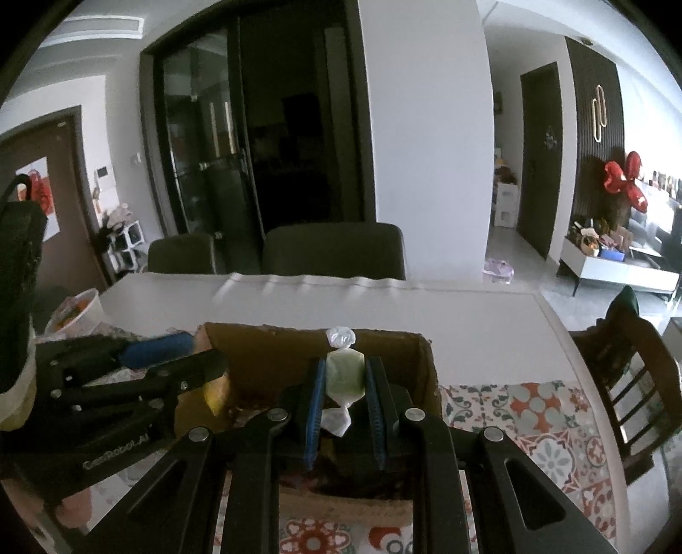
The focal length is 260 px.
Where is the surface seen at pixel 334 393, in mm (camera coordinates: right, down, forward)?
(-5, 44, 111)

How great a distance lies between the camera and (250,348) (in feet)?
0.848

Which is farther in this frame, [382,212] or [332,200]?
[332,200]

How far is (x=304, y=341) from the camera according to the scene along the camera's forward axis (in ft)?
0.786

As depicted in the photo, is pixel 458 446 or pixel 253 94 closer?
pixel 458 446

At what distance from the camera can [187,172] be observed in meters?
1.437

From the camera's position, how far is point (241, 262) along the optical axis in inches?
69.14

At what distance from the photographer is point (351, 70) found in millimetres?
935

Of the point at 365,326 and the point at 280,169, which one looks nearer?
the point at 365,326

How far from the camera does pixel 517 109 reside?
83.93 inches

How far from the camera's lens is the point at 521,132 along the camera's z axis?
7.227 ft

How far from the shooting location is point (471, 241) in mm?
1249

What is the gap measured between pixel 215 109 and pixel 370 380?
1.780m

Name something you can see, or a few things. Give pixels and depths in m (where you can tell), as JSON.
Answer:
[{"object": "white bowl", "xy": [81, 307]}, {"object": "yellow snack packet", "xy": [213, 394]}, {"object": "pale green candy", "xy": [344, 377], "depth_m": 0.111}, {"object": "box", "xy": [273, 341], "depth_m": 0.247}]

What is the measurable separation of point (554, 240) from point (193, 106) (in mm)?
3195

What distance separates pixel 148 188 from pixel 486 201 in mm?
2196

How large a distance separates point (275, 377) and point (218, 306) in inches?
14.43

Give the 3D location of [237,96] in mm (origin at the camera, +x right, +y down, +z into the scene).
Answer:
(-622, -1131, 1105)
